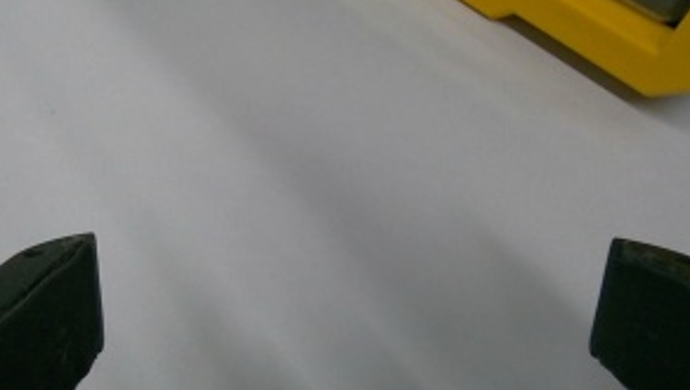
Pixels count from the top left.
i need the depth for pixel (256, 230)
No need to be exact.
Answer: 16 cm
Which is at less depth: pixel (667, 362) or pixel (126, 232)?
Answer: pixel (667, 362)
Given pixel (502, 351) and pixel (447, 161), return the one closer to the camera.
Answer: pixel (502, 351)
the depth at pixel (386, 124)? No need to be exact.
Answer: 19 cm
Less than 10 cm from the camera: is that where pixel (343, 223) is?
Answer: no
